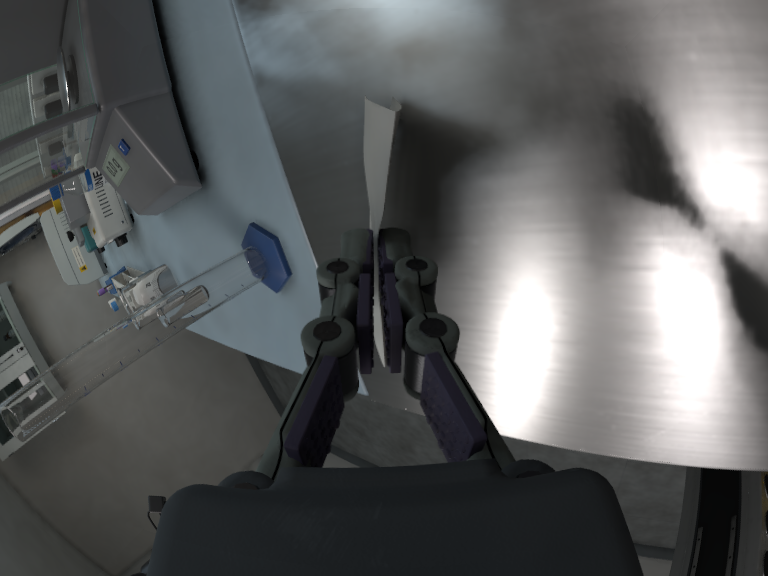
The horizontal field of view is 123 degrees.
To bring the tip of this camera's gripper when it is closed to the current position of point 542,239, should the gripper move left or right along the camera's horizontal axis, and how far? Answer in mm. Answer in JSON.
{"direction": "right", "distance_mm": 74}

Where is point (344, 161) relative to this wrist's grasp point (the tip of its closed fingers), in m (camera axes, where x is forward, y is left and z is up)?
(0.056, 0.020, 0.067)

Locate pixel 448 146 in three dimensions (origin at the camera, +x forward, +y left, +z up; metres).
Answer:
(0.155, -0.030, 0.066)

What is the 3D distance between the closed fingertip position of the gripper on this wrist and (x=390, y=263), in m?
0.016

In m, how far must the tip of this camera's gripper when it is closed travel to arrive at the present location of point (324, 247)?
0.113

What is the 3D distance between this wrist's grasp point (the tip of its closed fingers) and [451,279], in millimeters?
65

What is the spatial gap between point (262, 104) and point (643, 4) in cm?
22.8

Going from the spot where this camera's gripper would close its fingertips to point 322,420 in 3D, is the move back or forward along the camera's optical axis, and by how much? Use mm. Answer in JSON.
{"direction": "back", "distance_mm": 61}

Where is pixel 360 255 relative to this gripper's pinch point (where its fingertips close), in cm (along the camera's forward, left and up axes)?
(-1.3, 0.6, 0.6)

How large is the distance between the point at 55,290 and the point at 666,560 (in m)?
4.233

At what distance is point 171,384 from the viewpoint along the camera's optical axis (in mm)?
2446

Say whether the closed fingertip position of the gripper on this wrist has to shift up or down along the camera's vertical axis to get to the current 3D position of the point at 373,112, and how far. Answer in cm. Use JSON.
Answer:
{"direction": "up", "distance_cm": 6.1}

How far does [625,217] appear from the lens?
121 millimetres

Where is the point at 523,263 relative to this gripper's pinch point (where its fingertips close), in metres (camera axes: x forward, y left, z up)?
(0.021, -0.069, 0.006)

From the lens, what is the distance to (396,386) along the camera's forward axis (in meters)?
0.273

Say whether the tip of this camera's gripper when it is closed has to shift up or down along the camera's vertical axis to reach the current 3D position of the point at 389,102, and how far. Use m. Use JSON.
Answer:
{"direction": "up", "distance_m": 0.086}

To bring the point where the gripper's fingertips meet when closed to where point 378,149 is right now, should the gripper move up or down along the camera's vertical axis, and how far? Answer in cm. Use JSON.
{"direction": "up", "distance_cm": 4.4}

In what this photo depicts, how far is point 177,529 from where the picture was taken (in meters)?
0.038

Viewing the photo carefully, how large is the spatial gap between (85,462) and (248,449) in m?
1.545

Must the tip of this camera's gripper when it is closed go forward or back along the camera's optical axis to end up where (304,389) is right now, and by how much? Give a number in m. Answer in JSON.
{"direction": "back", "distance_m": 0.060}
